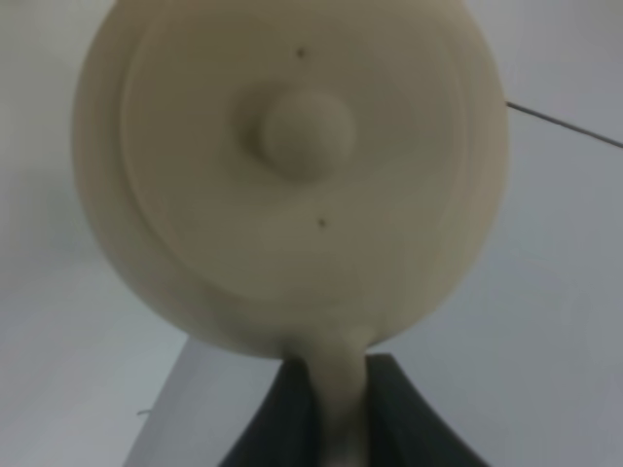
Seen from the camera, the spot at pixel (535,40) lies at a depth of 289 mm.
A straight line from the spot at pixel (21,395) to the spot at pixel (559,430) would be 250 mm long.
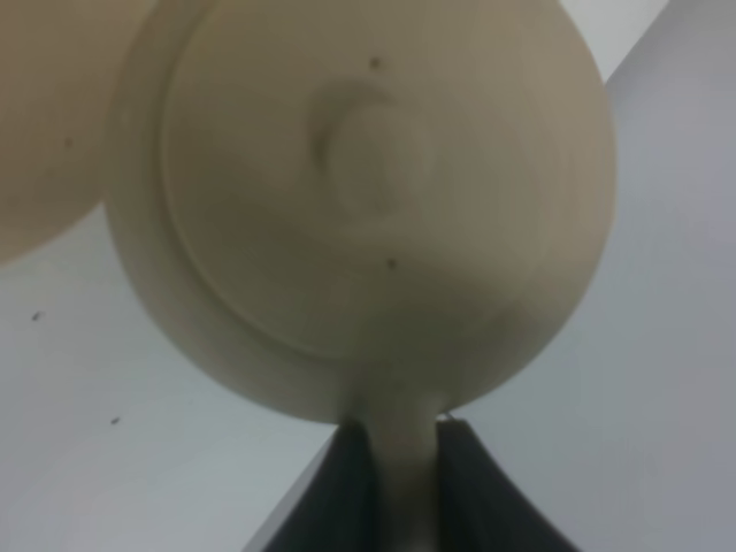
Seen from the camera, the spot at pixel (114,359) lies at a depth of 288 mm.
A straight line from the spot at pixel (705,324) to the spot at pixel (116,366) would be 378 mm long.
